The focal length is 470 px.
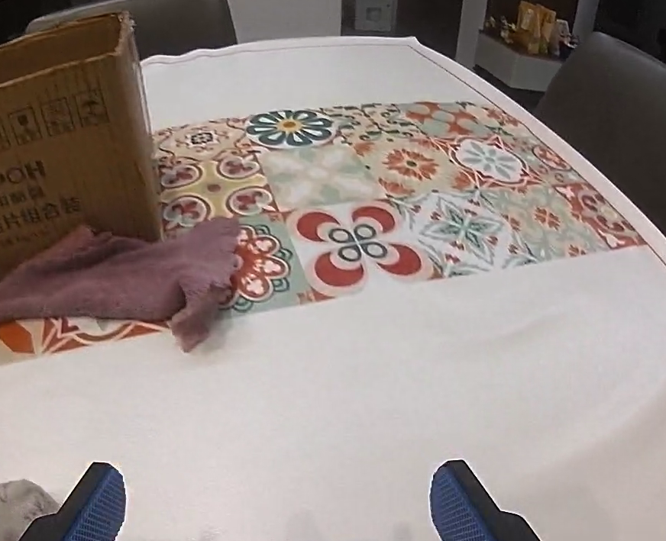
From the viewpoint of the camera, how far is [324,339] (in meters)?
0.281

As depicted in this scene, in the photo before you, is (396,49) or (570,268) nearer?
(570,268)

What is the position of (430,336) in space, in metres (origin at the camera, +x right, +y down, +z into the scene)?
(0.061, 0.040, 0.288)

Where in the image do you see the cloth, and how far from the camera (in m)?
[118, 280], 0.291 m

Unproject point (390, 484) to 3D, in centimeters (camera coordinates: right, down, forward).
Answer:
(3.1, 10.5, 21.6)

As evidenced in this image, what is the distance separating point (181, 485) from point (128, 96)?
0.736 feet

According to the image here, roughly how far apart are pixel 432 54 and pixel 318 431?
69.9cm

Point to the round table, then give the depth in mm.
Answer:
(345, 394), 253 mm

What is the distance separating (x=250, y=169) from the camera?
1.373 feet

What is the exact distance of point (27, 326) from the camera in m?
0.271

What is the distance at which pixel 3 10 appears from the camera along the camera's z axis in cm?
241.7

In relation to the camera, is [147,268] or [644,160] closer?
[147,268]

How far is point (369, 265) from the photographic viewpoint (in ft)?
1.084

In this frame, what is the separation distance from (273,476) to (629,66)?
2.259 feet

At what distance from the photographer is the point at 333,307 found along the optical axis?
300 millimetres

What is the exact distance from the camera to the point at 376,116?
1.694 ft

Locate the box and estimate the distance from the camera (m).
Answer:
(3,172), 0.243 m

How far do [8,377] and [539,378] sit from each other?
336 millimetres

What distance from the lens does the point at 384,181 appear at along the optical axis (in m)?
0.413

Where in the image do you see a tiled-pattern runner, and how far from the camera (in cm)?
(423,195), 40.2 cm

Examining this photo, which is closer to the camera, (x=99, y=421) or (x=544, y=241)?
(x=99, y=421)
